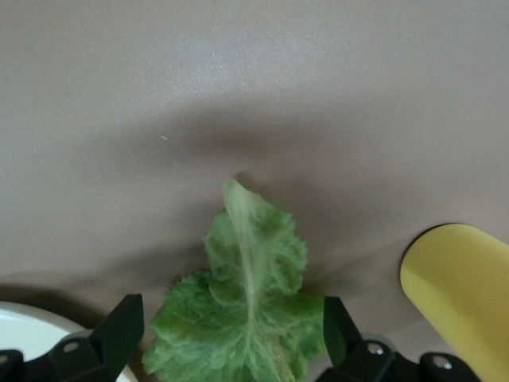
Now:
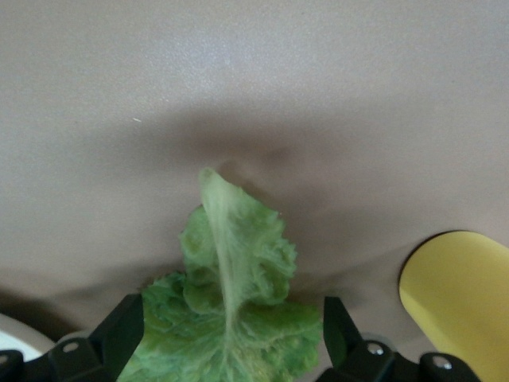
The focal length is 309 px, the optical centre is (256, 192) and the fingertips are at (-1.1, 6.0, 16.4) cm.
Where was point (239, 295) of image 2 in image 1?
[259, 287]
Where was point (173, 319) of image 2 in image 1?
[200, 311]
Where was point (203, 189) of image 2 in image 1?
[227, 197]
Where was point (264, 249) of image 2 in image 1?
[279, 246]
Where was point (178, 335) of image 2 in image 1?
[205, 325]
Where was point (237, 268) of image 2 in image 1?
[257, 264]
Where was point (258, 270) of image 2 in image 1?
[274, 264]
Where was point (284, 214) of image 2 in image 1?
[295, 213]
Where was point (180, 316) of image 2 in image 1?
[206, 309]
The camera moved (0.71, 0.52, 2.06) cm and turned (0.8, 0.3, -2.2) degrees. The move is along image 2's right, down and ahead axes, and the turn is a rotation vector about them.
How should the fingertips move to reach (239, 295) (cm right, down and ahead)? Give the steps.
In image 1: (259, 287)
Lens distortion: small
Without the rotation = (259, 287) rotated by (-0.8, -0.3, 2.2) degrees = (254, 292)
Shift in x = 254 - 239 = 15 px
Pixels from centre = 254 - 256 = -2 px
Depth = (focal length × move right - pixels from centre × move ahead) / shift = (309 × 0.71 - (-2) × 2.06) / 15 = (219.39 - (-4.12)) / 15 = 223.51 / 15 = 14.9 cm
Right of the camera = (x - centre x) × depth / focal length = (239 - 256) × 14.9 / 309 = -0.8 cm
Down from the camera = (y - centre y) × depth / focal length = (295 - 192) × 14.9 / 309 = 5.0 cm
Offset = (right, down, depth) - fingertips = (-0.8, 5.0, 14.9) - (-1.1, 6.0, 16.4) = (0.3, -1.0, -1.5) cm
Would the fingertips close on that exact spot? maybe
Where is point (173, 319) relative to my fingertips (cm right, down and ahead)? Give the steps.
In image 1: (200, 311)
Lens distortion: small
Without the rotation = (200, 311) rotated by (-0.8, -0.3, 2.2) degrees = (193, 314)
Shift in x = 193 - 173 = 20 px
Pixels from centre = 193 - 256 = -63 px
Depth = (focal length × move right - pixels from centre × move ahead) / shift = (309 × 0.71 - (-63) × 2.06) / 20 = (219.39 - (-129.78)) / 20 = 349.17 / 20 = 17.5 cm
Right of the camera = (x - centre x) × depth / focal length = (173 - 256) × 17.5 / 309 = -4.7 cm
Down from the camera = (y - centre y) × depth / focal length = (319 - 192) × 17.5 / 309 = 7.2 cm
Offset = (right, down, depth) - fingertips = (-4.7, 7.2, 17.5) - (-1.1, 6.0, 16.4) = (-3.6, 1.2, 1.1) cm
Would the fingertips close on that exact spot? maybe
